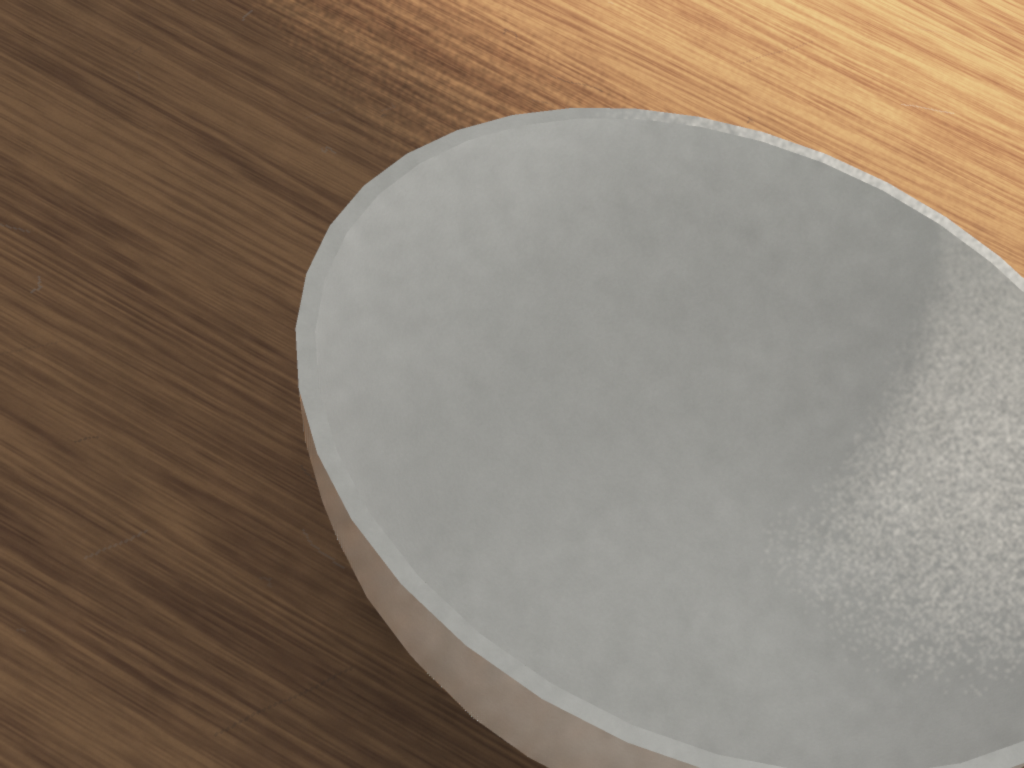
Checking: how far is pixel (826, 418) from my camera right now?
357 mm
What's the distance from my viewpoint to pixel (417, 622)?
260 mm
Range to the bowl at (677, 446)?
358 mm
is pixel (386, 587) more distant from the lens than pixel (825, 765)
Return a boolean.
false
